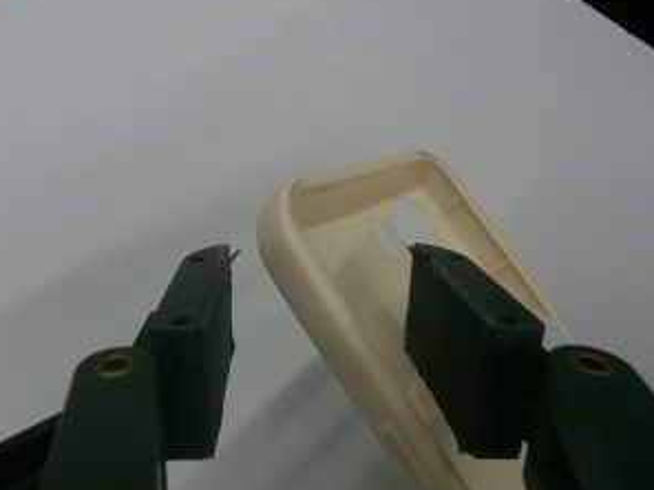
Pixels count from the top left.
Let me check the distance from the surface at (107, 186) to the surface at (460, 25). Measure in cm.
Approximately 25.6 cm.
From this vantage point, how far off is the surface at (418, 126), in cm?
Approximately 28.0 cm.
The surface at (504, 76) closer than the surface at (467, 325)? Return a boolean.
False
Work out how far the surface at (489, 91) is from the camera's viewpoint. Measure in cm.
Approximately 30.8 cm.
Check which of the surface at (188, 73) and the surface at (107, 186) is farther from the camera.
The surface at (188, 73).
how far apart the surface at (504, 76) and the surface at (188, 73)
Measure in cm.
Approximately 19.9 cm.
